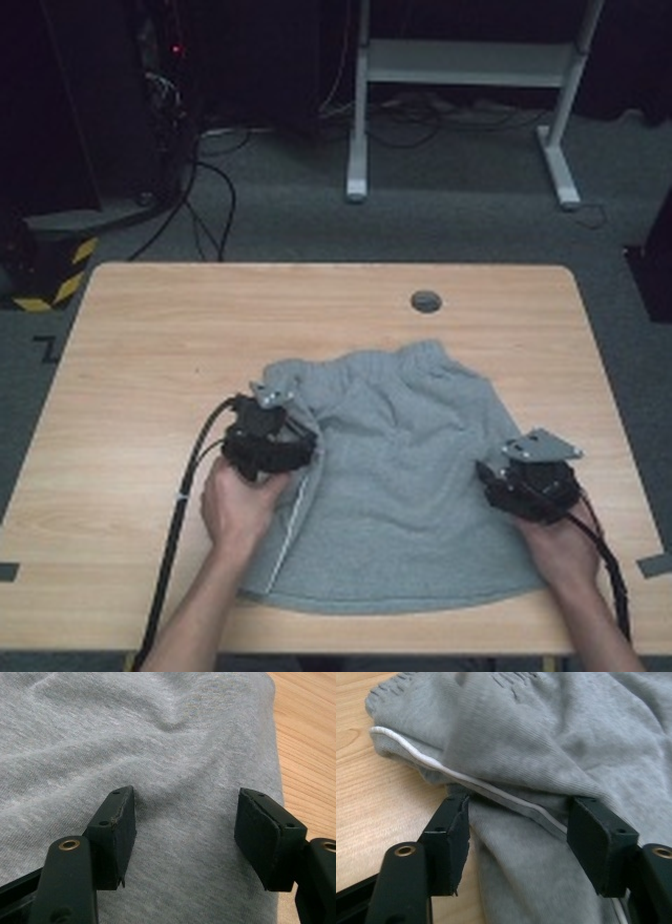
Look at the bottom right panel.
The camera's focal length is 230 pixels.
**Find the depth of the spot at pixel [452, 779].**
Approx. 4.5 inches

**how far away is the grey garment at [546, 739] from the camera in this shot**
Approx. 3.8 inches

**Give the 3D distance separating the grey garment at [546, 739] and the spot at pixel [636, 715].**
Approx. 4.9 inches

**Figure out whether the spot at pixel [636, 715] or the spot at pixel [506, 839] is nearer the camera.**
The spot at pixel [506, 839]

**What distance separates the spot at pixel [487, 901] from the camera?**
Approx. 3.9 inches

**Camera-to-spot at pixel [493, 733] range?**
Approx. 3.7 inches

